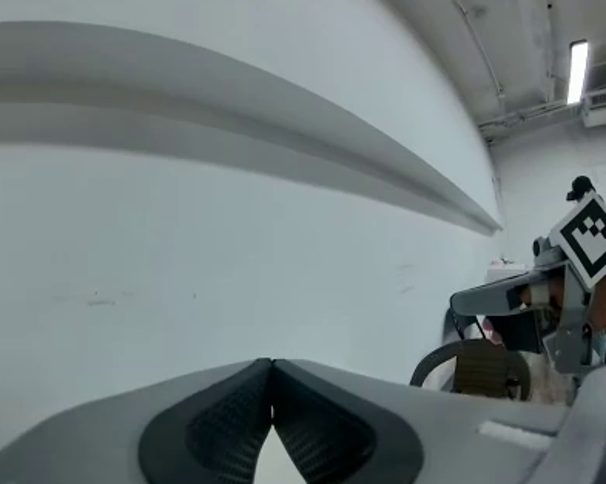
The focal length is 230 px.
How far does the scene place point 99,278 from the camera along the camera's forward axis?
321 mm

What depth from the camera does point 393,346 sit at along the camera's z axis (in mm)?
923

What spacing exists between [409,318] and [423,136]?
2.719ft

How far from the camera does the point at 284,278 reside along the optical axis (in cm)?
58.6

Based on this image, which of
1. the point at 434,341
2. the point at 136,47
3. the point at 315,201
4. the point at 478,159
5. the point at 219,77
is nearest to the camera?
the point at 136,47

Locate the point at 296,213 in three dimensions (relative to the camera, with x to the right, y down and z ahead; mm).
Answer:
(-16, -79, 637)

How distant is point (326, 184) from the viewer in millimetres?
730

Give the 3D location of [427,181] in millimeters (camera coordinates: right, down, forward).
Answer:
(667, -322, 1170)

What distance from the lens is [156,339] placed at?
1.226ft

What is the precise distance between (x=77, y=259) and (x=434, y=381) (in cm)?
155.3

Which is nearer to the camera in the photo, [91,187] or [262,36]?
[91,187]

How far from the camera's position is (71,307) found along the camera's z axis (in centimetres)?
28.1

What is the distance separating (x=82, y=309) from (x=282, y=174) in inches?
21.84

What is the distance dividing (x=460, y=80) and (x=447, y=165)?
2.297 metres

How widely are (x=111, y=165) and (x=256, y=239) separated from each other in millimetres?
352

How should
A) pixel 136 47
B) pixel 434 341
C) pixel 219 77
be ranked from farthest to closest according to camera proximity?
pixel 434 341
pixel 219 77
pixel 136 47

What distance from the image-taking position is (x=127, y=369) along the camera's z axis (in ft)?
1.076

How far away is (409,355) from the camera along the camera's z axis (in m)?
1.018

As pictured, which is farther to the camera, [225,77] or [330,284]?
[330,284]

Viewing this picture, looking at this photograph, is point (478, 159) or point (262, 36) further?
point (478, 159)

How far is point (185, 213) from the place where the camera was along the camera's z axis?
441 millimetres

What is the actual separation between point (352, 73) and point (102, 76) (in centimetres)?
67.0

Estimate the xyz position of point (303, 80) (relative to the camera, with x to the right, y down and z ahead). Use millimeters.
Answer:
(8, -371, 478)
